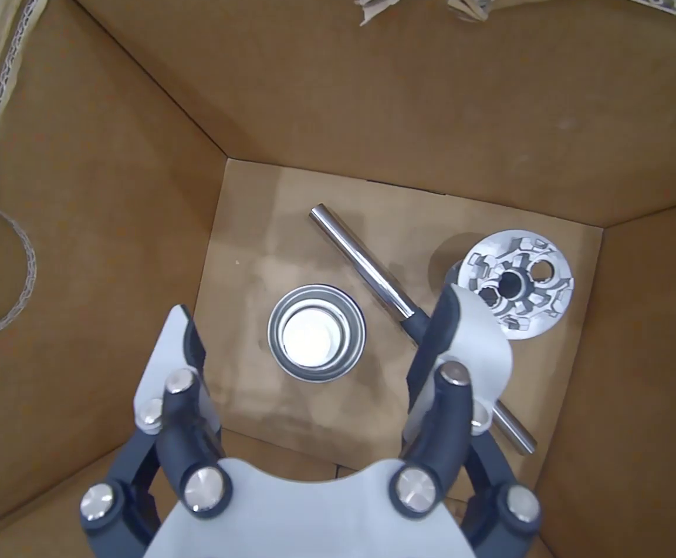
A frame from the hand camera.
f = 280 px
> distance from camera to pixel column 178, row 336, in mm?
93 millimeters
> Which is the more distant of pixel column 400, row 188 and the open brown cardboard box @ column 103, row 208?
pixel column 400, row 188
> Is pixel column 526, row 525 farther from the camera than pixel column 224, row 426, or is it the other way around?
pixel column 224, row 426
